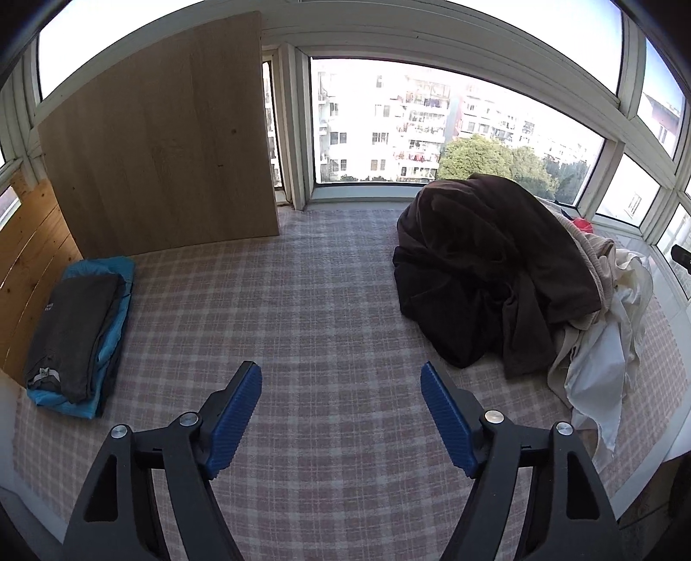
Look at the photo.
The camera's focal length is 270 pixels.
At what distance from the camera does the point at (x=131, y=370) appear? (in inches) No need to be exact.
About 12 in.
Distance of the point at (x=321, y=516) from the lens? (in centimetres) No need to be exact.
About 21 cm.
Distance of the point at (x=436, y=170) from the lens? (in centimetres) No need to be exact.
About 54 cm.
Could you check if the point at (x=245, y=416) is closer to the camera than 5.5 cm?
No.
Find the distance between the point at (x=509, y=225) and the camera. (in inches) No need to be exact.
About 13 in.
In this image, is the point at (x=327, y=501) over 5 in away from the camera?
Yes.
